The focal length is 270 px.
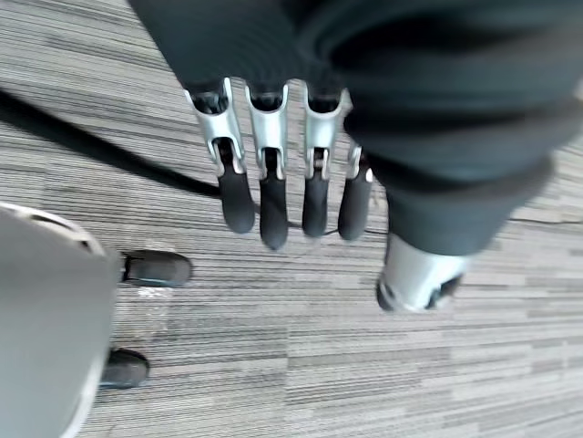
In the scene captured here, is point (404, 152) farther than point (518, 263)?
No

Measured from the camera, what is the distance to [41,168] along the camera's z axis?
1.689 ft

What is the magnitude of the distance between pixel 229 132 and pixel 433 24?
9.6 centimetres

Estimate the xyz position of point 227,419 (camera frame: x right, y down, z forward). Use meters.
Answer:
(-0.148, 0.395, 0.571)

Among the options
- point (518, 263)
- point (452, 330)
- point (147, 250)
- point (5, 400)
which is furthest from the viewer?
point (518, 263)

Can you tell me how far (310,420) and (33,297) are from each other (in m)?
0.659

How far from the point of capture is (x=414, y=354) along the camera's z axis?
2.413ft

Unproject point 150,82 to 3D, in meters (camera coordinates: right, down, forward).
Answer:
(-0.311, -0.304, 0.581)

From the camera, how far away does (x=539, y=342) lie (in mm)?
897

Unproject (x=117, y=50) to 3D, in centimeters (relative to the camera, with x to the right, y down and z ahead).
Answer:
(-37.6, -36.5, 57.0)

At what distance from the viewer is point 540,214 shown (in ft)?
3.153

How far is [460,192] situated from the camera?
6.2 cm

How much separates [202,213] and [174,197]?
64 millimetres

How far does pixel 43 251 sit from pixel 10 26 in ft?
2.312

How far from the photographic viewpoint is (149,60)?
586 mm

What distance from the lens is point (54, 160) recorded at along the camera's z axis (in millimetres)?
523

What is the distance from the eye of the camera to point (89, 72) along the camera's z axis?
1.805ft

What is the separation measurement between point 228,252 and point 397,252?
54.5cm

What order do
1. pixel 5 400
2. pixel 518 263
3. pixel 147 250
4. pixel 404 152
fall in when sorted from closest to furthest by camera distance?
1. pixel 404 152
2. pixel 5 400
3. pixel 147 250
4. pixel 518 263

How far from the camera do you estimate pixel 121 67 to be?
0.571m

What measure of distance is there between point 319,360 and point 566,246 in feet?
3.309

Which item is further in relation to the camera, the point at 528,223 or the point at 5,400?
the point at 528,223

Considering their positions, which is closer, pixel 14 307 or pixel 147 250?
pixel 14 307
